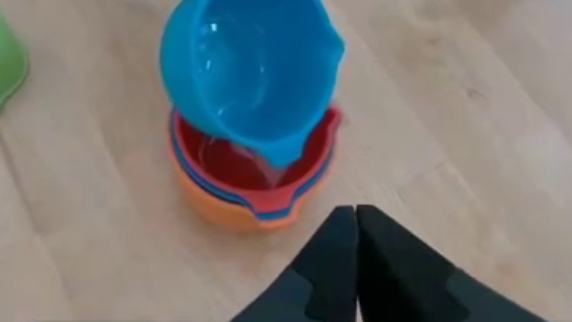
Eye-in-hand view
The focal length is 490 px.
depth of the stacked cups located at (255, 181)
227 millimetres
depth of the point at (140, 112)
287 millimetres
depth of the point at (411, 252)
80 millimetres
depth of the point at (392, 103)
323 millimetres
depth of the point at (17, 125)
270 millimetres
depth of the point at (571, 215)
313 millimetres
